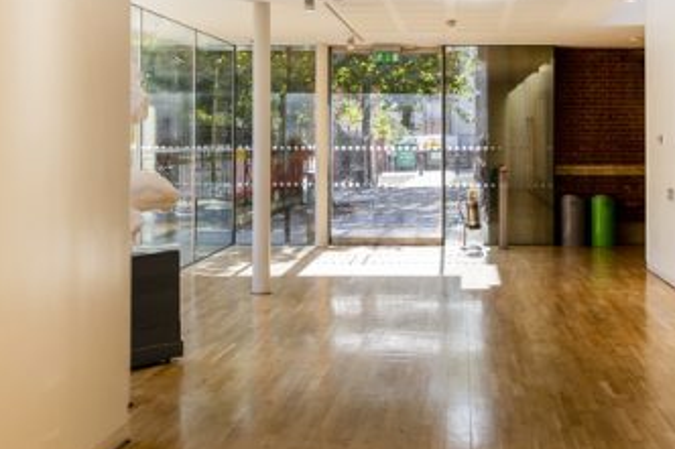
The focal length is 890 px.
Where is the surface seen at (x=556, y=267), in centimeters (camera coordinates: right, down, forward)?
(289, 55, 1163)

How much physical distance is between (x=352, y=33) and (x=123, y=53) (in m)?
7.80

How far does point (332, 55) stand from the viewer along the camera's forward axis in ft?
47.3

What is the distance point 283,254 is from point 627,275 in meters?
5.05

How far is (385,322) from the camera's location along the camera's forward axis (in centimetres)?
830

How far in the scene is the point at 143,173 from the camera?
672 centimetres

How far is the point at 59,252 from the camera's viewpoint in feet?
14.3

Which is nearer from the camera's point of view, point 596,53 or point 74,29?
point 74,29

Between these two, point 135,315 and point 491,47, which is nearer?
point 135,315

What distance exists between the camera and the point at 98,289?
4820 millimetres

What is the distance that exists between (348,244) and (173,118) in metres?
4.16

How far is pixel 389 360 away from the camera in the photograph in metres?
6.82

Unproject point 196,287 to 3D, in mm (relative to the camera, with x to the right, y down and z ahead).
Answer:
(-1589, 687, 10491)

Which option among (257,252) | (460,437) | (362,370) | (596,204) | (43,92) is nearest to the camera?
(43,92)

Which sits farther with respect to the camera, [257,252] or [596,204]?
[596,204]

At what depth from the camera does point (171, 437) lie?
527 cm

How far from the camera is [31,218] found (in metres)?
4.05

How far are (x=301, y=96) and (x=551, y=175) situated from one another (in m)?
4.28

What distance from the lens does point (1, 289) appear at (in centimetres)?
382

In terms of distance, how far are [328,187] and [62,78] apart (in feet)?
33.6

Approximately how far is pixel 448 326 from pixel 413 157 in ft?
21.9

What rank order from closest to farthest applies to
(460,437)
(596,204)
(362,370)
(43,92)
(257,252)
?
(43,92)
(460,437)
(362,370)
(257,252)
(596,204)

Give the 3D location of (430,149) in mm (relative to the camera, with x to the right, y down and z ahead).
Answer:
(1531, -1245, 14432)
